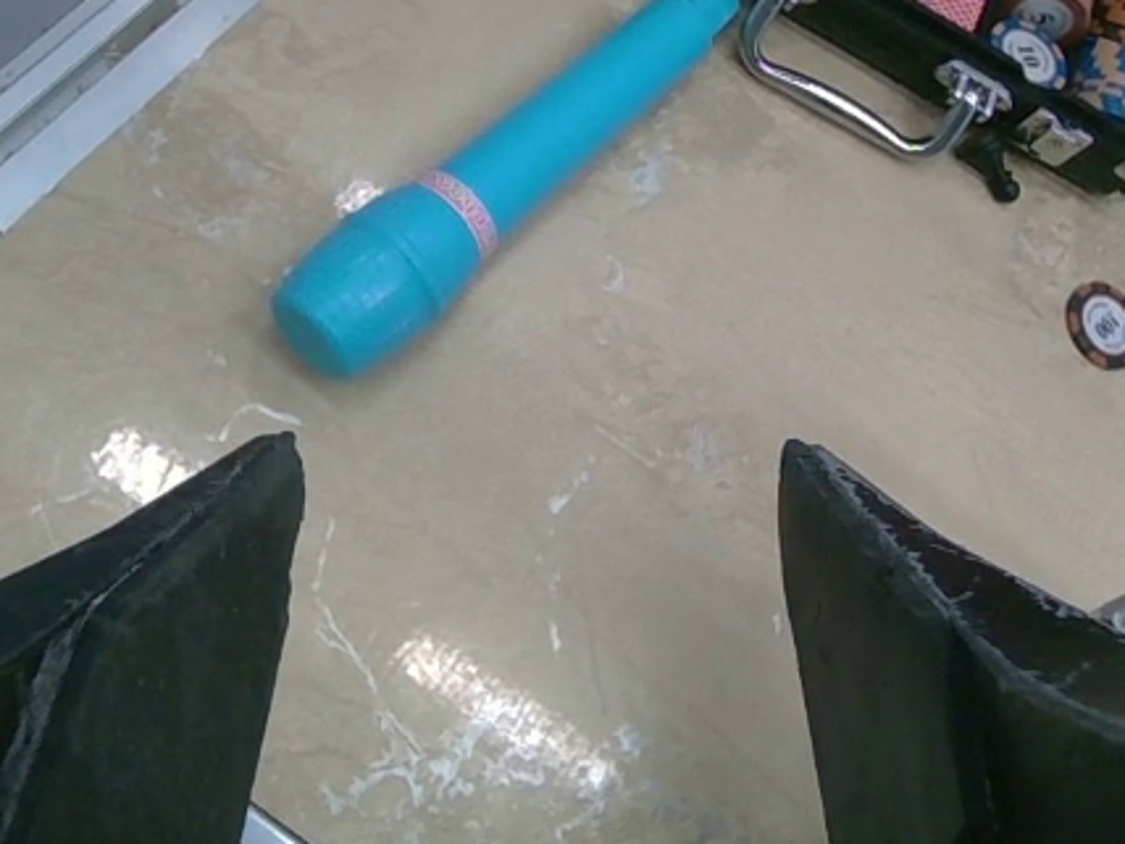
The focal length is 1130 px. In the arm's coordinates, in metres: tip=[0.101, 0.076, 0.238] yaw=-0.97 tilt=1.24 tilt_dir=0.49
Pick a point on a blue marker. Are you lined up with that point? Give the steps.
Blue marker: pixel (371, 287)
Spot straight below the gripper: (342, 615)
Error right in the picture ≈ -0.004 m
Error up in the picture ≈ 0.094 m
Picture right, in the arm's axes = (cos(yaw), sin(yaw)) = (cos(-0.97), sin(-0.97)) = (0.565, -0.825)
Picture up, in the arm's axes = (-sin(yaw), cos(yaw)) = (0.825, 0.565)
Move = error right × picture right + error up × picture up = -0.004 × (0.565, -0.825) + 0.094 × (0.825, 0.565) = (0.075, 0.056) m
Goal = tip + move = (0.101, 0.076) + (0.075, 0.056) = (0.176, 0.132) m
Distance to move = √(0.075² + 0.056²) = 0.094 m
Lined up (within 0.02 m)? 0.094 ≥ 0.02, so no
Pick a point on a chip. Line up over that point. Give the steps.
Chip: pixel (1097, 314)
Spot straight below the gripper: (342, 615)
Error right in the picture ≈ 0.314 m
Error up in the picture ≈ 0.136 m
Picture right, in the arm's axes = (cos(yaw), sin(yaw)) = (cos(-0.97), sin(-0.97)) = (0.565, -0.825)
Picture up, in the arm's axes = (-sin(yaw), cos(yaw)) = (0.825, 0.565)
Move = error right × picture right + error up × picture up = 0.314 × (0.565, -0.825) + 0.136 × (0.825, 0.565) = (0.290, -0.182) m
Goal = tip + move = (0.101, 0.076) + (0.290, -0.182) = (0.391, -0.106) m
Distance to move = √(0.290² + (-0.182)²) = 0.342 m
Lined up already (within 0.02 m)? 0.342 ≥ 0.02, so no
